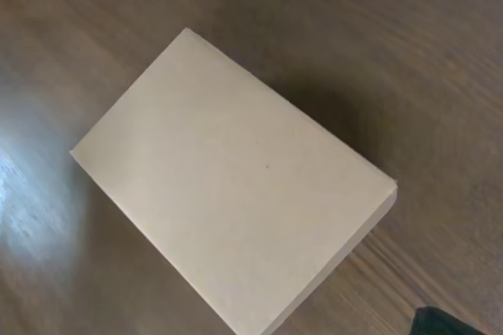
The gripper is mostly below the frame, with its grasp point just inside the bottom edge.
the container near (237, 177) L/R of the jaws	Right.
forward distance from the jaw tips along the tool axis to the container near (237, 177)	19.9 centimeters.
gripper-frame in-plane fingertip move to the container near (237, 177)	Right 2.6 centimeters; down 6.4 centimeters.
